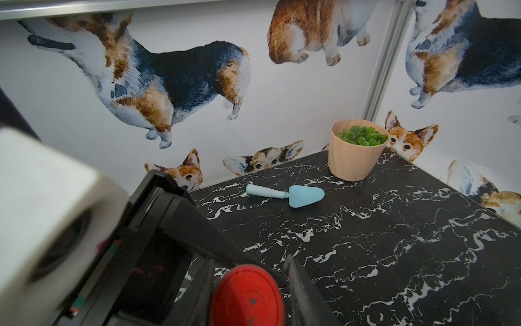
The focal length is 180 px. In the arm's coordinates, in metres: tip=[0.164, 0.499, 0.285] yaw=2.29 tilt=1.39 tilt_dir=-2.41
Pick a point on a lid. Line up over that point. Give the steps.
Lid: at (246, 297)
Where the gripper would land: (254, 269)
Gap right in the picture ≈ -0.003 m
Gap up in the picture ≈ -0.014 m
Picture right, in the arm's axes = (cos(yaw), sin(yaw)) = (cos(2.29), sin(2.29)) = (-0.659, 0.752)
Picture up, in the arm's axes = (-sin(yaw), cos(yaw)) = (-0.752, -0.659)
Move = gap right × picture right + gap up × picture up = -0.003 × (-0.659, 0.752) + (-0.014) × (-0.752, -0.659) = (0.013, 0.007) m
Goal = tip + move = (0.164, 0.499) + (0.013, 0.007) = (0.177, 0.506) m
Distance to move = √(0.013² + 0.007²) = 0.015 m
Lined up already (within 0.02 m)? 0.015 < 0.02, so yes
